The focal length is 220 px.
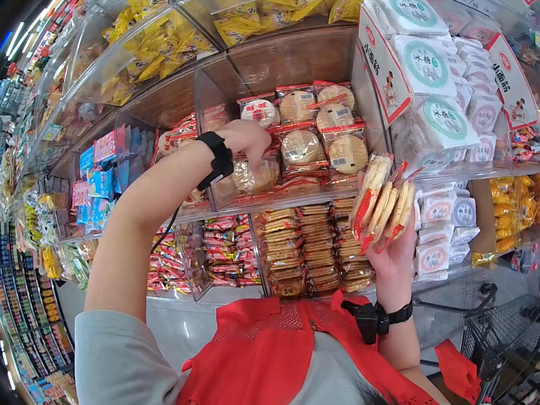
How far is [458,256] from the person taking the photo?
1.396 feet

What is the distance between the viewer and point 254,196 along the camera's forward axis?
1.428 feet

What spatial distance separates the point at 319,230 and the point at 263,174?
226 mm

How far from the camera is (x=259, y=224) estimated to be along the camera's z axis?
1.962 feet

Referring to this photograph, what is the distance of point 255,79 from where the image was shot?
1.557 feet

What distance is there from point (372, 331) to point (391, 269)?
9.6 centimetres

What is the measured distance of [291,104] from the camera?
1.451ft

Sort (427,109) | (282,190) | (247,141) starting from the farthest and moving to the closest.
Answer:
(282,190) → (247,141) → (427,109)

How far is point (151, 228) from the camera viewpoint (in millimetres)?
227

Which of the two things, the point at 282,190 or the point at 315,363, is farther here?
the point at 282,190

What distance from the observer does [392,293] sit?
0.250 metres

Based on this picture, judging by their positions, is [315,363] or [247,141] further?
[247,141]

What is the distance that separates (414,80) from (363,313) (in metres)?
0.313

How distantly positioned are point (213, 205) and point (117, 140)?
0.311m

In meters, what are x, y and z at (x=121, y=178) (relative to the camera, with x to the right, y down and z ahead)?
(-0.346, -0.061, 0.422)

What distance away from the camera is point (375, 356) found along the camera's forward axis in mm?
216

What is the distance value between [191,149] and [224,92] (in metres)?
0.262

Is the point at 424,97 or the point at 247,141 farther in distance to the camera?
the point at 247,141

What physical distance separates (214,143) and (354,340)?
0.337m

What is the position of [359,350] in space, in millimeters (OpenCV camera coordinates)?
(117, 201, 227)

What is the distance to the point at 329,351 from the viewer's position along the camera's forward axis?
23.8 centimetres

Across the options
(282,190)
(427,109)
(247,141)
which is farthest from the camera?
(282,190)

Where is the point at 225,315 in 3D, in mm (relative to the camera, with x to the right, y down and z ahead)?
(-107, 252, 440)
